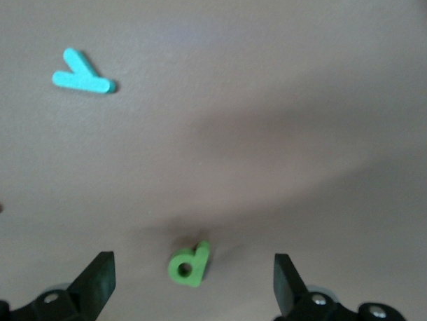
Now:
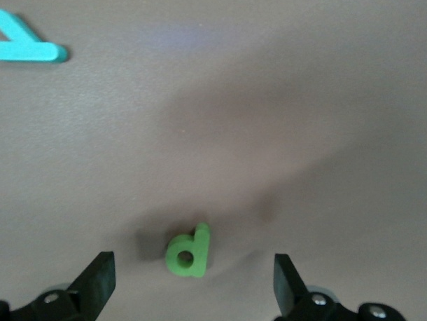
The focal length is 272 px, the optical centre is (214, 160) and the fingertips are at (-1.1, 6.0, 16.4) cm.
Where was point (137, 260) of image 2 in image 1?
[144, 264]
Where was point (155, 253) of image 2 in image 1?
[160, 260]
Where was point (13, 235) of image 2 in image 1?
[42, 226]
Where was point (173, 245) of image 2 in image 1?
[177, 257]
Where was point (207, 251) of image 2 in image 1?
[204, 266]
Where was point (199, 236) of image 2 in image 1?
[200, 252]
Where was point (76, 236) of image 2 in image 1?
[95, 235]
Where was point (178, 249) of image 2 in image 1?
[180, 261]
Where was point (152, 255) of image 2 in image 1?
[158, 262]
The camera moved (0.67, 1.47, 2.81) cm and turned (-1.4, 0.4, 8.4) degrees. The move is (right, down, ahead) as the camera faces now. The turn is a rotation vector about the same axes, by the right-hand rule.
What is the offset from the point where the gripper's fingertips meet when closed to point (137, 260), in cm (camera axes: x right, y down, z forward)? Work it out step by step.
In image 1: (144, 264)
Lens distortion: small
Without the rotation = (144, 264) rotated by (1.4, -0.4, -8.4) degrees = (158, 266)
Shift in x = 158 - 137 = 21 px
Pixels from centre = 158 - 214 = -56 px
Depth = (focal length · move right - pixels from centre · move ahead) / shift = (272 · 0.67 - (-56) · 2.81) / 21 = (182.24 - (-157.36)) / 21 = 339.6 / 21 = 16.2 cm
Right of the camera = (x - centre x) · depth / focal length = (137 - 214) · 16.2 / 272 = -4.6 cm
Down from the camera = (y - centre y) · depth / focal length = (260 - 160) · 16.2 / 272 = 6.0 cm
Offset = (right, down, depth) - fingertips = (-4.6, 6.0, 16.2) - (-1.1, 6.0, 16.4) = (-3.5, 0.0, -0.2) cm
Is that point where the fingertips would close? maybe
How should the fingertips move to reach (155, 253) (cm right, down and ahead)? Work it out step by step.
In image 1: (160, 260)
Lens distortion: small
Without the rotation = (160, 260) rotated by (1.4, -0.4, -8.4) degrees = (173, 260)
Shift in x = 173 - 155 = 18 px
Pixels from centre = 173 - 214 = -41 px
Depth = (focal length · move right - pixels from centre · move ahead) / shift = (272 · 0.67 - (-41) · 2.81) / 18 = (182.24 - (-115.21)) / 18 = 297.45 / 18 = 16.5 cm
Right of the camera = (x - centre x) · depth / focal length = (155 - 214) · 16.5 / 272 = -3.6 cm
Down from the camera = (y - centre y) · depth / focal length = (253 - 160) · 16.5 / 272 = 5.6 cm
Offset = (right, down, depth) - fingertips = (-3.6, 5.6, 16.5) - (-1.1, 6.0, 16.4) = (-2.5, -0.4, 0.1) cm
Is that point where the fingertips would close? maybe
